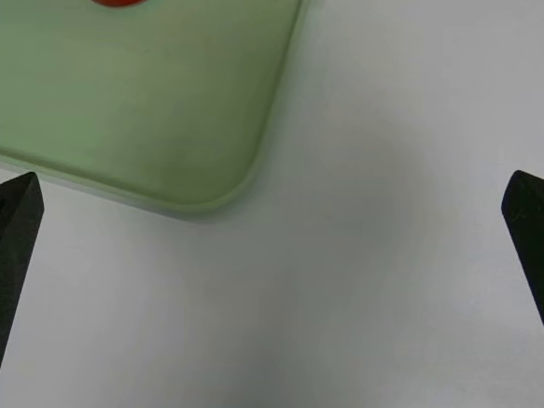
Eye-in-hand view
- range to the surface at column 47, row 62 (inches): 11.9
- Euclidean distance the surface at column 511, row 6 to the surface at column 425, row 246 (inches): 4.3
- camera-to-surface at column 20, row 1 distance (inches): 12.2
